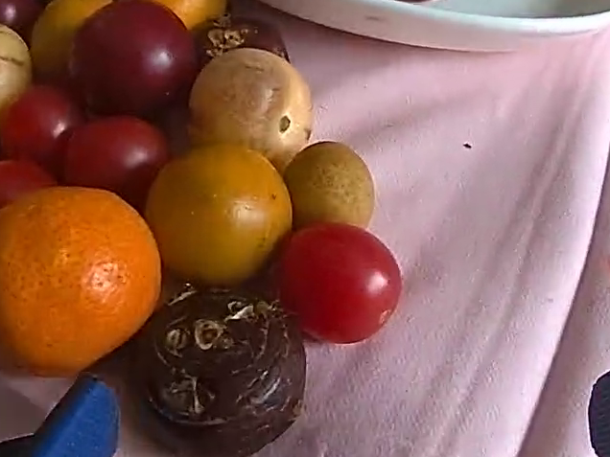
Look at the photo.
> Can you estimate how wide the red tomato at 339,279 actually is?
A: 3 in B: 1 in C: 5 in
B
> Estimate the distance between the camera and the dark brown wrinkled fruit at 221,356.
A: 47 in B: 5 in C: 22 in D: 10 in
B
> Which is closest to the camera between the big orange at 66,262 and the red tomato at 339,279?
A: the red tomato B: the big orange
B
